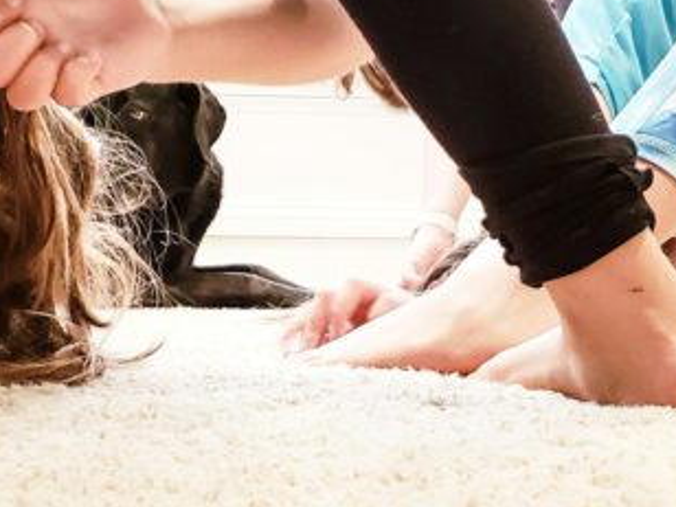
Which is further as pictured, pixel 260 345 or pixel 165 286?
pixel 165 286

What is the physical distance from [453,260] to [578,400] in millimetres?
532

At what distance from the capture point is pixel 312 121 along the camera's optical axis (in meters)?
3.13

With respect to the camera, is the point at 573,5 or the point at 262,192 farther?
the point at 262,192

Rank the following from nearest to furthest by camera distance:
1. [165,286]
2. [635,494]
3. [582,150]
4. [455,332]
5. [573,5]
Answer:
[635,494] → [582,150] → [455,332] → [573,5] → [165,286]

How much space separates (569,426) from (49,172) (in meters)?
0.46

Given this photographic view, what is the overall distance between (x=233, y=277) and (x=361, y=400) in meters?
1.31

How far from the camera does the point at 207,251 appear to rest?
3.00 metres

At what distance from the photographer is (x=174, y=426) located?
0.62 meters

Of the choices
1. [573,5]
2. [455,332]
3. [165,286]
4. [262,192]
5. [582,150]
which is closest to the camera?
[582,150]

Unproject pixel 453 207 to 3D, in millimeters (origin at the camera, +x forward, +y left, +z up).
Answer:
(1738, -150, 61)

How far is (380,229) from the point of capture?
124 inches

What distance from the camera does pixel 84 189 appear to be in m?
1.02

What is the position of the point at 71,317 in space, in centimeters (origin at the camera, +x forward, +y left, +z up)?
(97, 20, -5)

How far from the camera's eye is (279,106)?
310cm

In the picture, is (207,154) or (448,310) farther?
(207,154)

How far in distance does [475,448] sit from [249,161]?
8.44 ft

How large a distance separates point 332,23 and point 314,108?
7.27 ft

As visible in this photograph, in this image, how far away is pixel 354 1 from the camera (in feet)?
2.04

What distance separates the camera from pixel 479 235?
122 centimetres

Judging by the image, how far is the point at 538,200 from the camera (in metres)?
0.63

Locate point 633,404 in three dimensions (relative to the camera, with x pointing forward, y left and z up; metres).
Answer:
(0.69, -0.15, -0.08)

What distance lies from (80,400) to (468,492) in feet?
0.99
